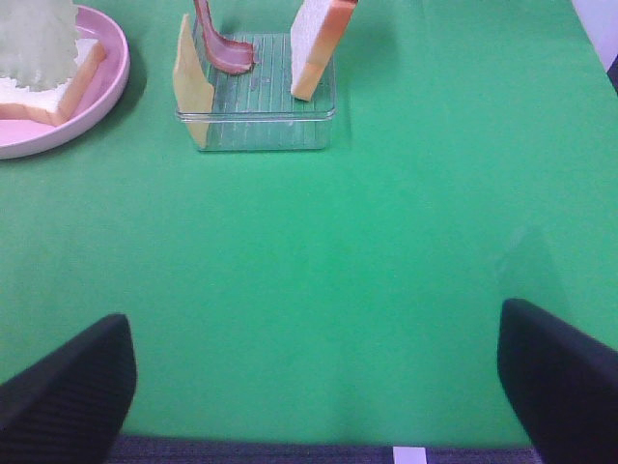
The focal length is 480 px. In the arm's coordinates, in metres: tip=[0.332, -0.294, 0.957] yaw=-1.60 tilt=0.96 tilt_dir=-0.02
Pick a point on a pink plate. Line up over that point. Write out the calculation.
Pink plate: pixel (22, 137)
Going straight down, the gripper lands at: (306, 462)
Error right in the image: about -0.255 m
Error up in the image: about 0.264 m
Image right, in the arm's axes = (cos(yaw), sin(yaw)) = (cos(-1.60), sin(-1.60)) = (-0.029, -1.000)
Image up, in the arm's axes = (-sin(yaw), cos(yaw)) = (1.000, -0.029)
Move = error right * image right + error up * image up = -0.255 * (-0.029, -1.000) + 0.264 * (1.000, -0.029) = (0.271, 0.247) m
Target = tip + move = (0.332, -0.294) + (0.271, 0.247) = (0.603, -0.047) m
Length of the move = sqrt(0.271^2 + 0.247^2) = 0.367 m
Lined up before the move (within 0.02 m)? 0.367 >= 0.02, so no
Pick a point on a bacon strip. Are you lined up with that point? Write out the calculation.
Bacon strip: pixel (228, 55)
Going straight down, the gripper lands at: (306, 462)
Error right in the image: about -0.080 m
Error up in the image: about 0.377 m
Image right, in the arm's axes = (cos(yaw), sin(yaw)) = (cos(-1.60), sin(-1.60)) = (-0.029, -1.000)
Image up, in the arm's axes = (-sin(yaw), cos(yaw)) = (1.000, -0.029)
Move = error right * image right + error up * image up = -0.080 * (-0.029, -1.000) + 0.377 * (1.000, -0.029) = (0.379, 0.069) m
Target = tip + move = (0.332, -0.294) + (0.379, 0.069) = (0.711, -0.225) m
Length of the move = sqrt(0.379^2 + 0.069^2) = 0.385 m
Lined up (within 0.02 m)? 0.385 >= 0.02, so no
